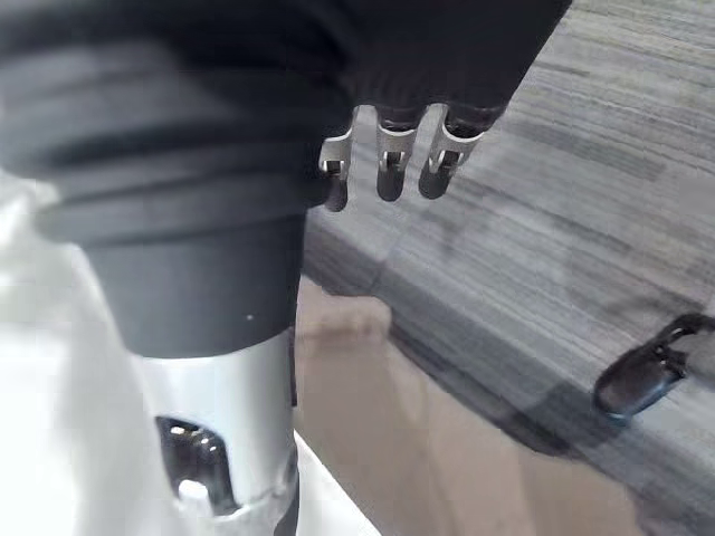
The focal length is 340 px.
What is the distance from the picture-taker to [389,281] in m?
0.708

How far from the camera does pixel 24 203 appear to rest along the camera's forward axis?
22.4cm

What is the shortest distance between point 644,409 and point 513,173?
1.376 feet

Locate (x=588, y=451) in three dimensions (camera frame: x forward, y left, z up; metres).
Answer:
(0.517, -0.365, -0.263)

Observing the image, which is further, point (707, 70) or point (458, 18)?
point (707, 70)

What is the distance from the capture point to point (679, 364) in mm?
430

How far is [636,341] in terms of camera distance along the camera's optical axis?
1.654 feet

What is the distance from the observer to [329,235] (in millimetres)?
795

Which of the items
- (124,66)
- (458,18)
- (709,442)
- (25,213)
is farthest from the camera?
(709,442)

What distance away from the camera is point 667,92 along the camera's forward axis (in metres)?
0.518

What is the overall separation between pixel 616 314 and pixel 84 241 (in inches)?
25.67

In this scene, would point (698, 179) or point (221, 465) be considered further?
point (698, 179)

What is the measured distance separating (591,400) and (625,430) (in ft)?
0.185

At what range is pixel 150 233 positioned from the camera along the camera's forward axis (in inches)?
1.95

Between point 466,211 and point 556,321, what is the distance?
0.247m

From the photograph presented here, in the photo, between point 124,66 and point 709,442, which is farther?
point 709,442

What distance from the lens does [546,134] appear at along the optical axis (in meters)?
0.594

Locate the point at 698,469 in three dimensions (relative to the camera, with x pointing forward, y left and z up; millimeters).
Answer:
(453, -482, -262)

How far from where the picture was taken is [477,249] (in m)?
0.628

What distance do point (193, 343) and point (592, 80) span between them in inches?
29.86

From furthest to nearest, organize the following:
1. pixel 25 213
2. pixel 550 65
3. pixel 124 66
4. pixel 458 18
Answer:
1. pixel 550 65
2. pixel 25 213
3. pixel 458 18
4. pixel 124 66

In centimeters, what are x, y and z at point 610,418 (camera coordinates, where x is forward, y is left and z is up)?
(51.0, -39.4, -20.8)

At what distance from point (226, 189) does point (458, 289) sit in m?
0.629
